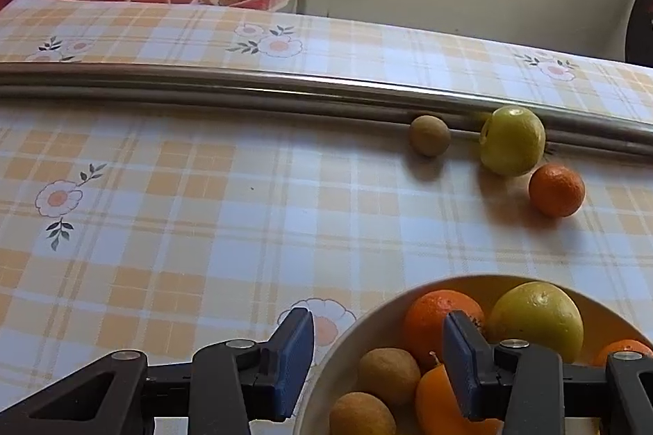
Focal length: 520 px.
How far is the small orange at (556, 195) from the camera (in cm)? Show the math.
Real size ~ 3.3 cm
Opposite edges: (556, 165), (556, 217)
Size in pixels = 217 - 165 = 52 px
Depth = focal length * real size / size in pixels = 520 * 3.3 / 52 = 33.0 cm
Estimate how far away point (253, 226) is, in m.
0.285
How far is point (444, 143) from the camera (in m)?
0.345
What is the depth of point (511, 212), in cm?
32.8
